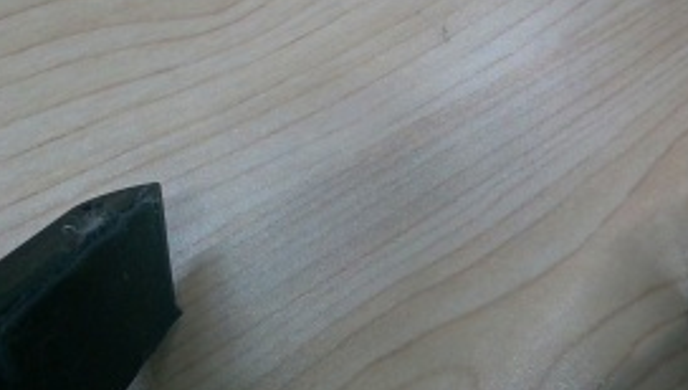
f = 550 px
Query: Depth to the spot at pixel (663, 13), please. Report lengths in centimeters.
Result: 12.0 cm.
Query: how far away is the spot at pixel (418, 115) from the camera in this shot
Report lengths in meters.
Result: 0.112 m.
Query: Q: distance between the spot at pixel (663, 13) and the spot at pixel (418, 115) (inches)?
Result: 2.5 in.
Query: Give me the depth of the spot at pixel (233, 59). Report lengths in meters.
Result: 0.121 m.
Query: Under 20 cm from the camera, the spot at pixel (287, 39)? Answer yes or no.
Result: Yes.
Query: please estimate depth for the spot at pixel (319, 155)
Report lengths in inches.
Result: 4.3 in.
